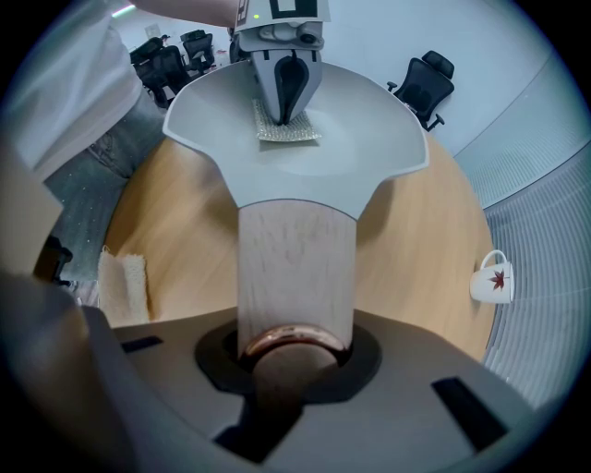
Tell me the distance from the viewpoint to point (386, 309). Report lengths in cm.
That's 14.4 centimeters.
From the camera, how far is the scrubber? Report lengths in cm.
Roughly 17.1 centimeters.
